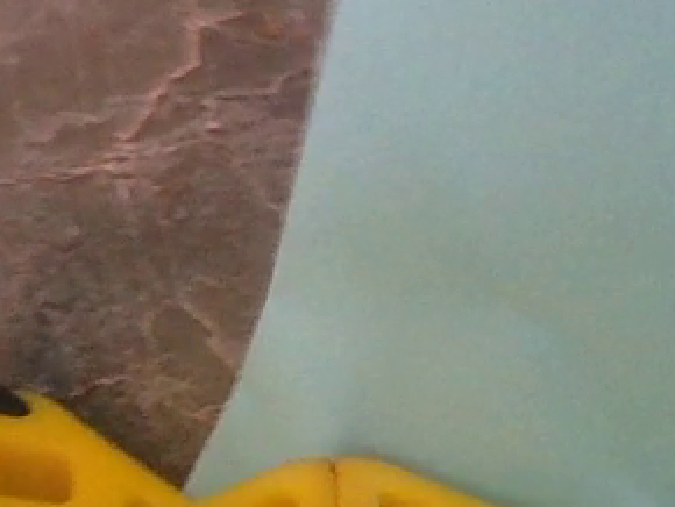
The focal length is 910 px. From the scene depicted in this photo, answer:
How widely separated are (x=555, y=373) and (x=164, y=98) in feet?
0.191

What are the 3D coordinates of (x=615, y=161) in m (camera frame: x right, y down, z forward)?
(0.023, -0.008, 0.075)

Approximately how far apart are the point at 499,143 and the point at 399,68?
0.046 ft

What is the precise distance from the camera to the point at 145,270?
0.386ft

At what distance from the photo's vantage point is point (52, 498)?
11.4cm

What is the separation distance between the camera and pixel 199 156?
4.28 inches

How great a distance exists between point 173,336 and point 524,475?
0.166 feet

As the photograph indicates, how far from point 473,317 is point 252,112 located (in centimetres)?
3.6

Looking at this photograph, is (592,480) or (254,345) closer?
(592,480)

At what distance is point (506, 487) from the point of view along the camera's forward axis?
0.085 metres

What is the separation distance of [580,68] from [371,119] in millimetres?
23

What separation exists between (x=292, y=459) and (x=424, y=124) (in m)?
0.039

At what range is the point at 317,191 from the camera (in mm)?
98

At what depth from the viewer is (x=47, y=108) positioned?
124mm

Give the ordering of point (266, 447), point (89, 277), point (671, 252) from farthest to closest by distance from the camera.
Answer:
point (89, 277)
point (266, 447)
point (671, 252)

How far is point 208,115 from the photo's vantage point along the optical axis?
0.107 m

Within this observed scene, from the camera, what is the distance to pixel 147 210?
0.116m

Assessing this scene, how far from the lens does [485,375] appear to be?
0.084 meters

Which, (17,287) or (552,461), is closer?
(552,461)

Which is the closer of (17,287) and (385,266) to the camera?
(385,266)

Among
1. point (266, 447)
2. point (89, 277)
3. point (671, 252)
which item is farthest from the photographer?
point (89, 277)

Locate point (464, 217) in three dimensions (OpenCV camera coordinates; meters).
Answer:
(0.012, -0.003, 0.083)

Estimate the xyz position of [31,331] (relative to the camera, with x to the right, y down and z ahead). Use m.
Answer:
(-0.045, 0.011, 0.135)
